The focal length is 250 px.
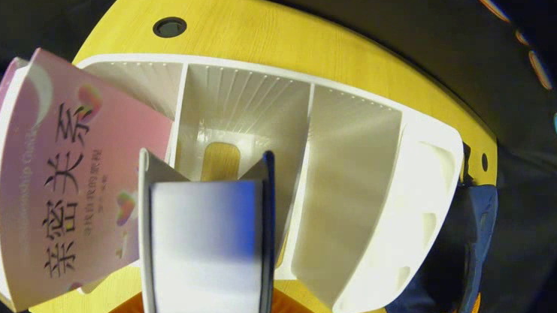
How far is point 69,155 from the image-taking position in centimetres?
9.0

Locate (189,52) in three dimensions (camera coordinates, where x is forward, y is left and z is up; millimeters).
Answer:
(310, 118, 181)

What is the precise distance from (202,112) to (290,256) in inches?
10.44

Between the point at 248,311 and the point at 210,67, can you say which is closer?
the point at 248,311

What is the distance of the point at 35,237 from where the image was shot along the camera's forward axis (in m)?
0.065

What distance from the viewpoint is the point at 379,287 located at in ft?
0.722

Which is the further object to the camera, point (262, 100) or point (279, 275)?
point (279, 275)

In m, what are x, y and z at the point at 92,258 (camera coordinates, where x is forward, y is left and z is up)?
(0.113, 0.123, -0.079)

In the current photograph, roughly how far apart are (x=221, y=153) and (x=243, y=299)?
0.268m

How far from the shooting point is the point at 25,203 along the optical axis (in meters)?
0.061

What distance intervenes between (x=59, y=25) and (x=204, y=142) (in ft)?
1.335

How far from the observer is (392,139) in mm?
194

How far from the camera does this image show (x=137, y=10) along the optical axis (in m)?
0.287

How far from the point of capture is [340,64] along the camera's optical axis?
397mm

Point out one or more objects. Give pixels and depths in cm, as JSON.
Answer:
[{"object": "white-and-blue book", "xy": [207, 267], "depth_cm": 5.8}]

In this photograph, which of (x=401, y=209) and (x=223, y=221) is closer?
(x=223, y=221)

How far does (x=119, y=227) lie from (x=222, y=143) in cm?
19.0

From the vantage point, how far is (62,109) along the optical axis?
7.9cm
